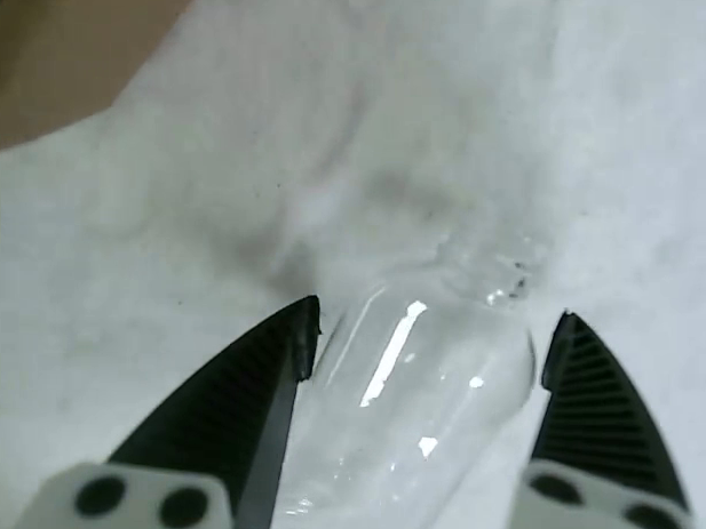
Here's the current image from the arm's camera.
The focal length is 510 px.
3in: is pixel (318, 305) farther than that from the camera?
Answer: yes
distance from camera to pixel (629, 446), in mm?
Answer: 85mm
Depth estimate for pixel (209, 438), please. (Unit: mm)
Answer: 89mm
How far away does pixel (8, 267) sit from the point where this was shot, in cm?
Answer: 12.8cm
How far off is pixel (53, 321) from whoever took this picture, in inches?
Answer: 5.2in
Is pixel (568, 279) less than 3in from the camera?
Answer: no
